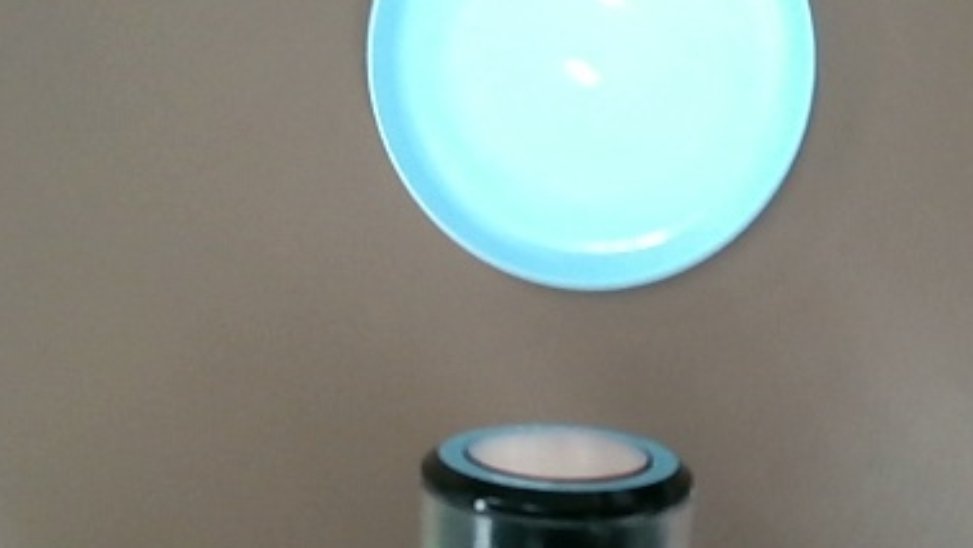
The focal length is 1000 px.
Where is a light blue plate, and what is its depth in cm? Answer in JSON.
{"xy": [595, 50], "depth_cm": 42.6}
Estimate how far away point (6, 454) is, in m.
0.481
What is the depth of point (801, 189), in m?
0.441
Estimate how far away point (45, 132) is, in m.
0.443
